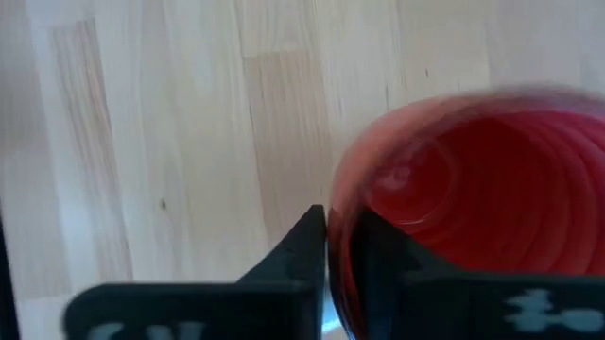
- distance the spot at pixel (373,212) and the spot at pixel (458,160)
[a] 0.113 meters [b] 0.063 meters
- b
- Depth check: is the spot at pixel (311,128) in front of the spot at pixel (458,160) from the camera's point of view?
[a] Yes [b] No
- b
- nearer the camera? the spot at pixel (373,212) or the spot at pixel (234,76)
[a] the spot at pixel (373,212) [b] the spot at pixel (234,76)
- a
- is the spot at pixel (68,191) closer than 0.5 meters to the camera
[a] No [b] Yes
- b
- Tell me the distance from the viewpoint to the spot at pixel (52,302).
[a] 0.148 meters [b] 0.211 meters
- b
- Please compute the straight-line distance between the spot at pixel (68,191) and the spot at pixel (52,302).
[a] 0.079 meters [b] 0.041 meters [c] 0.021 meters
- a
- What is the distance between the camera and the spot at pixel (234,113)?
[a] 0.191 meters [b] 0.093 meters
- a
